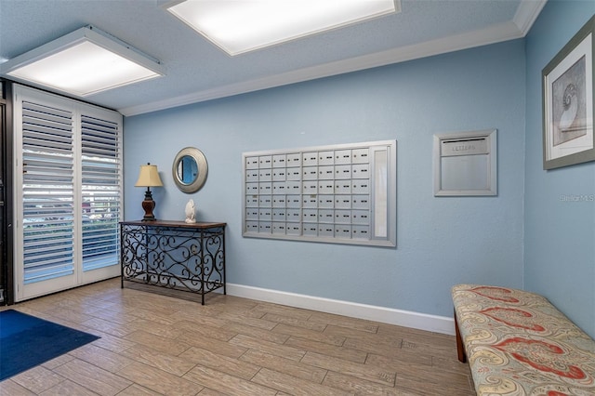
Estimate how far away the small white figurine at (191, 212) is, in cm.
323.8
